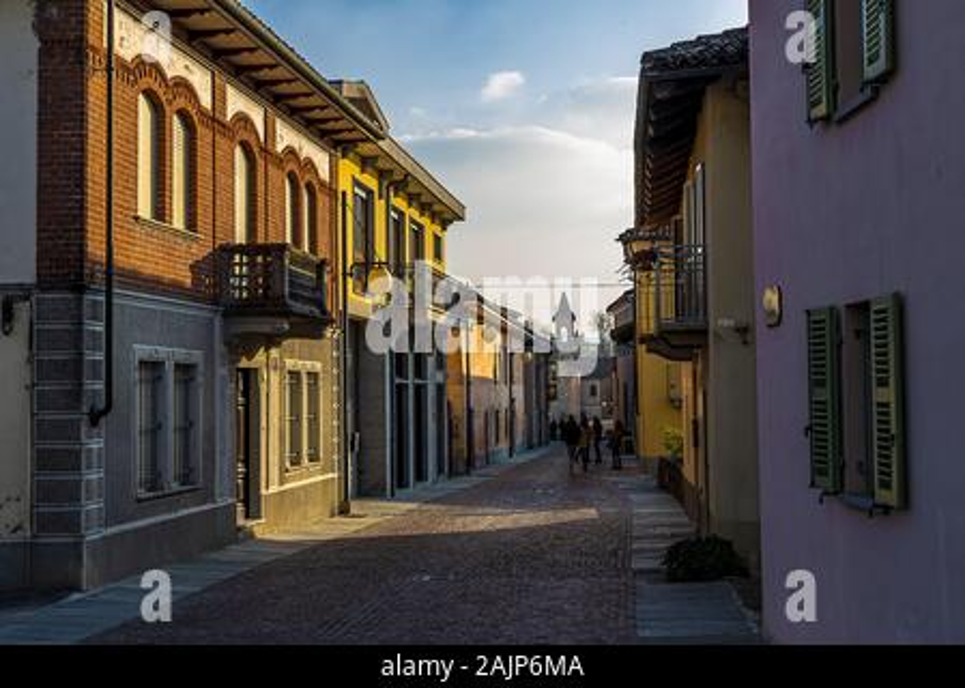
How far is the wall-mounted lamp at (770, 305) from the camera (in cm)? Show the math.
Edge pixels: (772, 284), (772, 327)
True size ≈ 32.6 cm
Size in the image = 327 − 284 = 43 px
Focal length ≈ 1300 px
Distance from the camera = focal length × true size ÷ size in the image = 1300 × 32.6 ÷ 43 = 985.6 cm
